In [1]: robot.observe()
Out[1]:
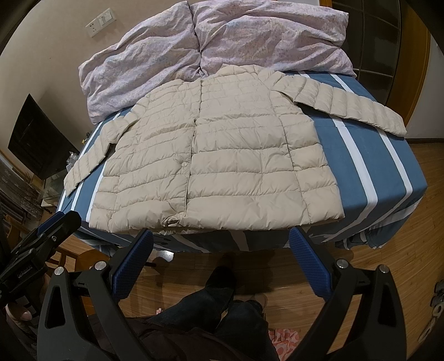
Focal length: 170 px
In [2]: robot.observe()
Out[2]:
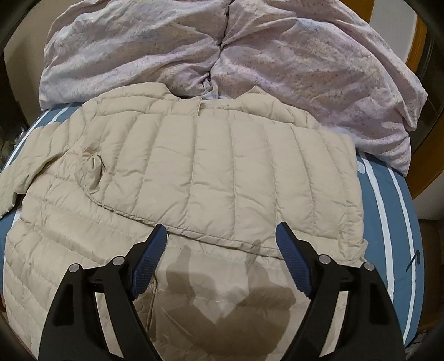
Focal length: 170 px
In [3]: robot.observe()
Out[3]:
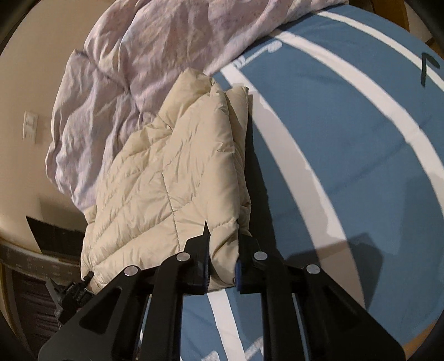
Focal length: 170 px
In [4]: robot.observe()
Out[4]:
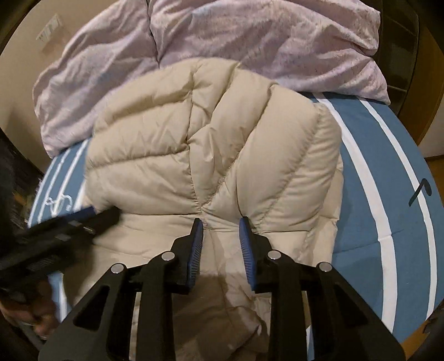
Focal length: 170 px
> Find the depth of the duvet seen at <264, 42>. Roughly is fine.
216 millimetres.
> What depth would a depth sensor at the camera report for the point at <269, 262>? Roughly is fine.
72 millimetres.
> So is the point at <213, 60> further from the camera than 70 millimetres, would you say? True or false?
True.
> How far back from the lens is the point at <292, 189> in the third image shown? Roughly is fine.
155 millimetres.
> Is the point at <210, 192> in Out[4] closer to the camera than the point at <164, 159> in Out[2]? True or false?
True.
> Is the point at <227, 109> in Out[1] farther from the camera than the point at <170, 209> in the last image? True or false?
True.
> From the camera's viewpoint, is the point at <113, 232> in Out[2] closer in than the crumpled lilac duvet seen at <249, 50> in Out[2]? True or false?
True.
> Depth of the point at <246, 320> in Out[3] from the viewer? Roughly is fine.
133 millimetres.
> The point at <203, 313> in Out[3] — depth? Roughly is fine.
168 millimetres.
